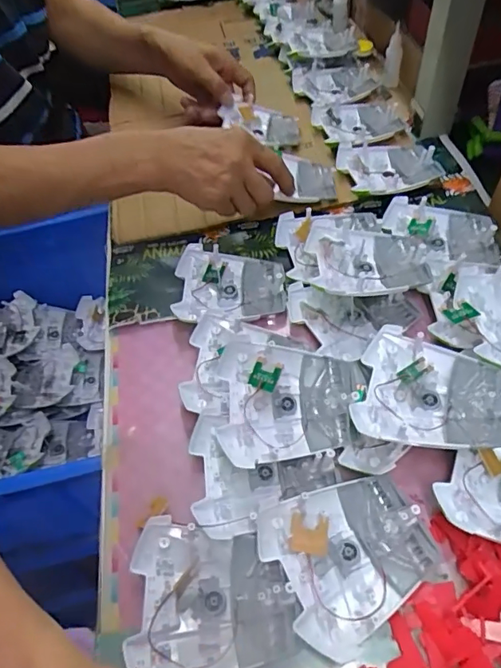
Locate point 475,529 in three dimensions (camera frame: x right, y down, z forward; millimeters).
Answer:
(148, 129, 328)

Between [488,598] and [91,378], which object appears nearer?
[488,598]

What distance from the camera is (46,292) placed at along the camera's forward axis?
31.28 inches

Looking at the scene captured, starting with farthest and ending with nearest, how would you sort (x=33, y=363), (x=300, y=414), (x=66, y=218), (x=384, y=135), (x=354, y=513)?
(x=33, y=363), (x=66, y=218), (x=384, y=135), (x=300, y=414), (x=354, y=513)

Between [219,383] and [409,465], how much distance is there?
0.555 ft

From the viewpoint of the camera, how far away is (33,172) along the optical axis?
45.1cm

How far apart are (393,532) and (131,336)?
30.0 cm

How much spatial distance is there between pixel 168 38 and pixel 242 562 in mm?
669

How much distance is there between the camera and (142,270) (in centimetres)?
54.4

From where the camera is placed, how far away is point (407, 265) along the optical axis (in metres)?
0.464

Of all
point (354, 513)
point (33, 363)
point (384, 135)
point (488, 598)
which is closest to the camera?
point (488, 598)

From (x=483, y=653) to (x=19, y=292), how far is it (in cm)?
74.7

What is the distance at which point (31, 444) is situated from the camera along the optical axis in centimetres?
71.5

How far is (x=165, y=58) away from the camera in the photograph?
684 mm

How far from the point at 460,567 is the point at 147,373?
293mm

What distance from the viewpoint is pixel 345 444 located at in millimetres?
382

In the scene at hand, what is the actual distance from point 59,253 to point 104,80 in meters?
0.299

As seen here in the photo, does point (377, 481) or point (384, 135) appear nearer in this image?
point (377, 481)

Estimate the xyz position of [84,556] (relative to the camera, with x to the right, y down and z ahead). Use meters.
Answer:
(-0.220, 0.294, 0.658)

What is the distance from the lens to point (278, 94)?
74.5 cm

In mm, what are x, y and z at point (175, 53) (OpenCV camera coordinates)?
(-102, -379, 672)

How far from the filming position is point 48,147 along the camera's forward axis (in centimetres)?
45.5
